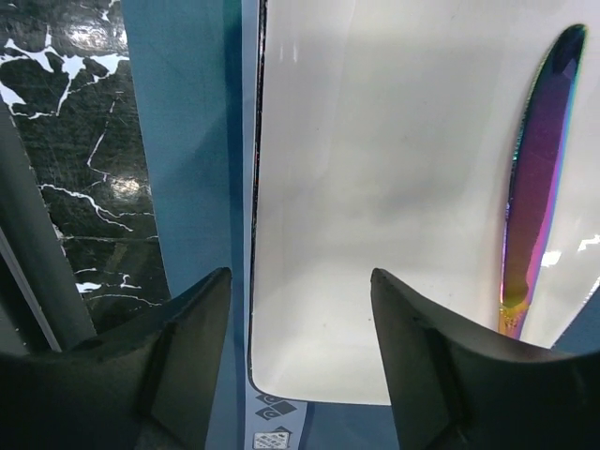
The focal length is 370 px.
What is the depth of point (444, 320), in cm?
9.1
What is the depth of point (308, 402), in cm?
26.3
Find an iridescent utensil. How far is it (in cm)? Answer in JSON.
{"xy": [538, 155], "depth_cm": 14.4}
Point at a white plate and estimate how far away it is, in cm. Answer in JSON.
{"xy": [395, 98], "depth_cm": 13.5}
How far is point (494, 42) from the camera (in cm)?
12.6
